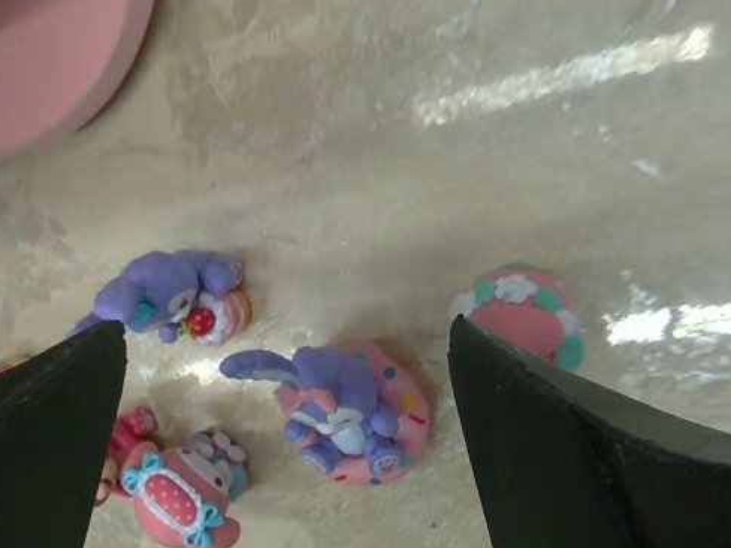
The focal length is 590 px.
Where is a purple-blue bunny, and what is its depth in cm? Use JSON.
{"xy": [150, 296], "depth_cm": 22.8}
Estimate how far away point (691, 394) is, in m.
0.20
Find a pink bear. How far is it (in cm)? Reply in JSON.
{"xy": [177, 486], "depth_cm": 24.2}
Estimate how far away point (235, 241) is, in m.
0.27
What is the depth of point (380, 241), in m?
0.24
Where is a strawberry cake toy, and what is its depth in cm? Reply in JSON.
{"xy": [519, 302], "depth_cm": 17.5}
